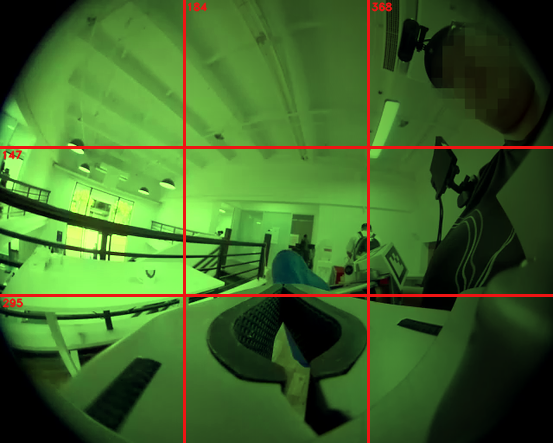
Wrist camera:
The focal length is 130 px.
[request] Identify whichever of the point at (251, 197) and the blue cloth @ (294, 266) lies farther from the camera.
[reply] The point at (251, 197).
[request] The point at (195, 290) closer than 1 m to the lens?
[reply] Yes.
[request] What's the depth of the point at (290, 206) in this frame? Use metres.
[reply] 5.19 m.
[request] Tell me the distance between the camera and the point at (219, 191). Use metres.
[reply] 4.34 m.
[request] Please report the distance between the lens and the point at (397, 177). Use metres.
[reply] 2.72 m.
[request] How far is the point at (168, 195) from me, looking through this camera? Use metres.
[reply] 5.46 m.
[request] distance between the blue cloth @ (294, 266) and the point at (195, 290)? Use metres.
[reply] 0.85 m.
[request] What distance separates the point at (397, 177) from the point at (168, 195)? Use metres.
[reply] 9.28 m.
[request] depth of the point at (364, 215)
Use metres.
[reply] 2.86 m.
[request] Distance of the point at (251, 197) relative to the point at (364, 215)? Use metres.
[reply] 3.14 m.
